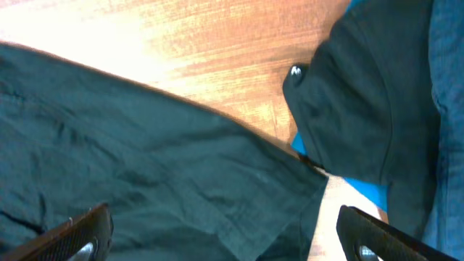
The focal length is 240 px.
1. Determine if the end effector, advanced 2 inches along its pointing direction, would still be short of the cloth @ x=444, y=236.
Yes.
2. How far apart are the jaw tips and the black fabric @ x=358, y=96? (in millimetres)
Around 216 millimetres to the black fabric @ x=358, y=96.
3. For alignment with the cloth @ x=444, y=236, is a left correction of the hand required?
No.
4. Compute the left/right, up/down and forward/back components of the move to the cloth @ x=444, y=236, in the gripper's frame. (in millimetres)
Go 218 millimetres right, 127 millimetres down and 102 millimetres forward.
